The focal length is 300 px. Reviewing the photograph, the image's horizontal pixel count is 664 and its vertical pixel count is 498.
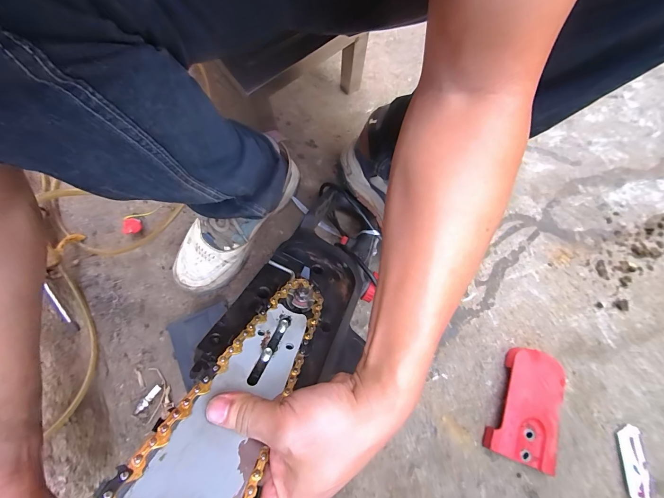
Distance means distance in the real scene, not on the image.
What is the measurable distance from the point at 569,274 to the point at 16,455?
0.71 meters

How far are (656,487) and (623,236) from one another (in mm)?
404

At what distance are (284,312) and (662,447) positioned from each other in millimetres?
667

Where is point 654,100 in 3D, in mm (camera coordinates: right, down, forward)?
(623, -287, 578)

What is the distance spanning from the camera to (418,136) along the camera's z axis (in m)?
0.21

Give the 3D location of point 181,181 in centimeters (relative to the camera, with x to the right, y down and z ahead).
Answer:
(-13.2, -5.9, 26.1)

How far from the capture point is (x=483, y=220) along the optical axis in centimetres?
19.2

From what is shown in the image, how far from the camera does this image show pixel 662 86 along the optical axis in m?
0.59

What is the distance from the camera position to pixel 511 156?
0.19m

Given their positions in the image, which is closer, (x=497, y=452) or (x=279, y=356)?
(x=279, y=356)

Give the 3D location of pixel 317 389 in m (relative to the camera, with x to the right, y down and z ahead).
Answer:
(-0.009, 0.092, 0.196)

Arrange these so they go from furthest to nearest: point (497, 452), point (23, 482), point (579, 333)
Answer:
1. point (579, 333)
2. point (497, 452)
3. point (23, 482)

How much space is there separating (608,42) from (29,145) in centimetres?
33.2

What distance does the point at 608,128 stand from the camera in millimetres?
582

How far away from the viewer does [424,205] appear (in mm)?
197

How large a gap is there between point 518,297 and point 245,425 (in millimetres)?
517

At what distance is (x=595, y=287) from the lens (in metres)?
0.54

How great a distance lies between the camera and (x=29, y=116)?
0.466ft

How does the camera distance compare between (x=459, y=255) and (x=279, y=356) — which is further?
(x=279, y=356)

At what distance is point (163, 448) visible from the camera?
0.18 meters

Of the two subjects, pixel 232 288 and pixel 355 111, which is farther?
pixel 355 111

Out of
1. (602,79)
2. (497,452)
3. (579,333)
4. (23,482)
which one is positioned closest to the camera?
(23,482)

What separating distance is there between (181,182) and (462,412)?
20.60 inches
